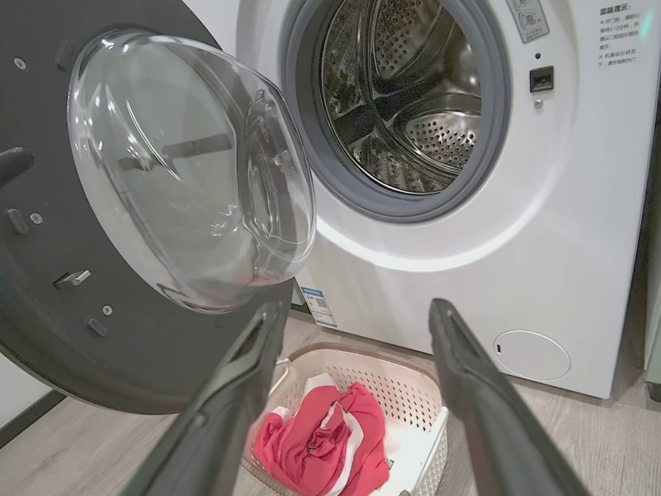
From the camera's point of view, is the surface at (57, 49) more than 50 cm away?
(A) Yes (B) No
(B)
